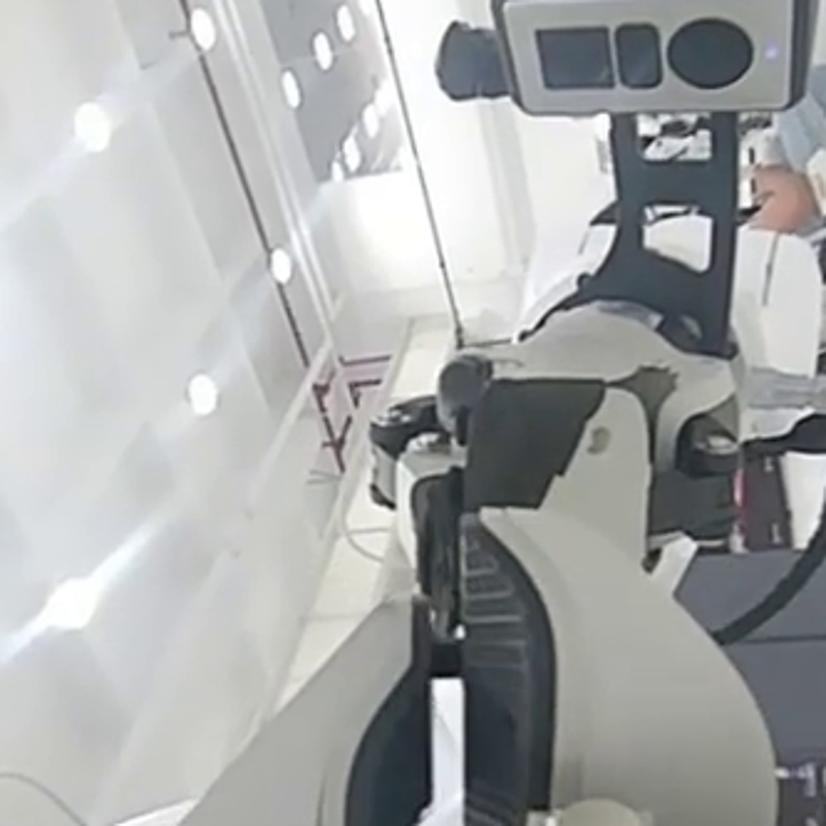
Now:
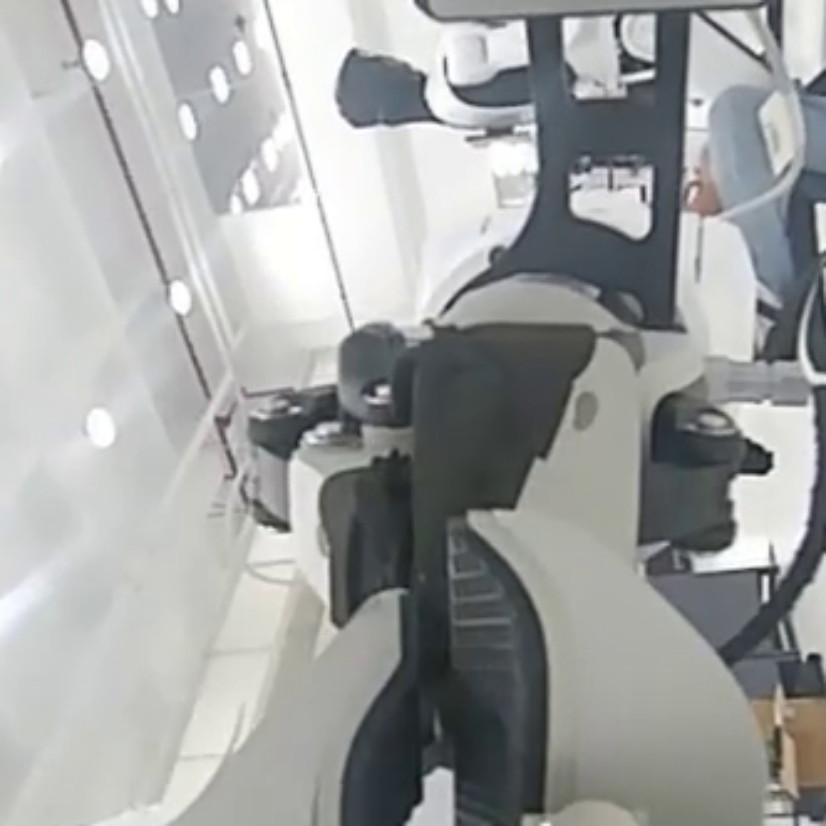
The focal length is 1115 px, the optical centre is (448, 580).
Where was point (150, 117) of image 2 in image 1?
[254, 86]
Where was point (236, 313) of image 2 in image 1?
[336, 281]
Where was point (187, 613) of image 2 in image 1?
[282, 578]
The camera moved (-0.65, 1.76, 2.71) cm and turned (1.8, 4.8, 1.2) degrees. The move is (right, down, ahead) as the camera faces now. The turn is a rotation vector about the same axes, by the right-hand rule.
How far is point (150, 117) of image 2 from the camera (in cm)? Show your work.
Same point in image 1: (254, 86)
Lens distortion: small
Without the rotation = (254, 86) rotated by (-1.8, -4.8, -1.2) degrees = (149, 124)
Shift in y = 124 - 117 = 7 px, too small to triangulate
Depth: about 615.8 cm
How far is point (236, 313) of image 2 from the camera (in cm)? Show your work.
Same point in image 1: (336, 281)
Lens distortion: small
Without the rotation = (336, 281) rotated by (-1.8, -4.8, -1.2) degrees = (236, 318)
Shift in y = 318 - 313 = 5 px, too small to triangulate
Depth: about 672.0 cm
